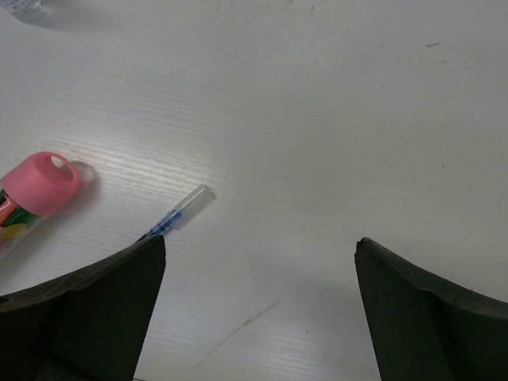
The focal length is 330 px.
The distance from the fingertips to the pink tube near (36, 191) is 193 mm.
